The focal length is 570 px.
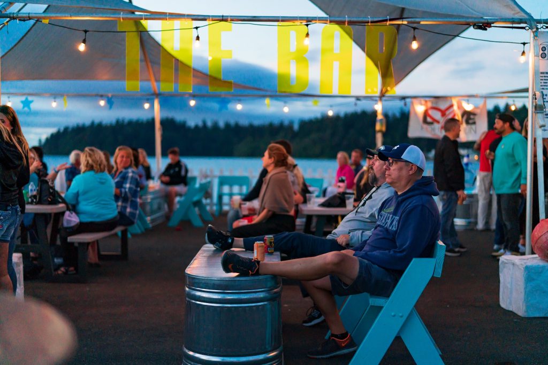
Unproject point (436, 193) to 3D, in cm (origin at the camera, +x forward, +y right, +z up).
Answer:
(345, 99, -7)

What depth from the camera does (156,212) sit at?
36.3ft

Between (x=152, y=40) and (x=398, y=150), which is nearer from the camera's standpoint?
(x=398, y=150)

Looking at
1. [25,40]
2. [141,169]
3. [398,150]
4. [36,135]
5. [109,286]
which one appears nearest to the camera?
[398,150]

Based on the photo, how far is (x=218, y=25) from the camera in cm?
619

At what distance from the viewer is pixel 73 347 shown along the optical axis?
12.7 feet

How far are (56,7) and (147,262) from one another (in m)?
3.76

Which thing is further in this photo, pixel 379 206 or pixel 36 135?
pixel 36 135

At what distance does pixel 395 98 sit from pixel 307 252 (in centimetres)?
817

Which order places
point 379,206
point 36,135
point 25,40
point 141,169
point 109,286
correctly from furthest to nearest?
point 36,135, point 141,169, point 25,40, point 109,286, point 379,206

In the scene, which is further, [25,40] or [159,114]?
[159,114]

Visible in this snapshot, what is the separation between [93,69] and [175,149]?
2.18 m

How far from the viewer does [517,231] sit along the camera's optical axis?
6781 mm

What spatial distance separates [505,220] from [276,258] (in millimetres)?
4421

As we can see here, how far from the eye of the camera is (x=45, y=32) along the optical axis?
8.54m

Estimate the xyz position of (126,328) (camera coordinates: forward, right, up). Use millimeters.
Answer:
(4316, -1125, -1114)

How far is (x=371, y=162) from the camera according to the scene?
482cm

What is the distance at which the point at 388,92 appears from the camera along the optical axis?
325 inches

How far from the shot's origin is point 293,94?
11602 millimetres

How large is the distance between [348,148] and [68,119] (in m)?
16.3

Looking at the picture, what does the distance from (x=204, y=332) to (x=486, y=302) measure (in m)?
3.23

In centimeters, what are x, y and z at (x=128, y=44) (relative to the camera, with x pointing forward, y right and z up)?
(706, -182, 172)

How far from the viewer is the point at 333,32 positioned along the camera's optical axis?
6.88m
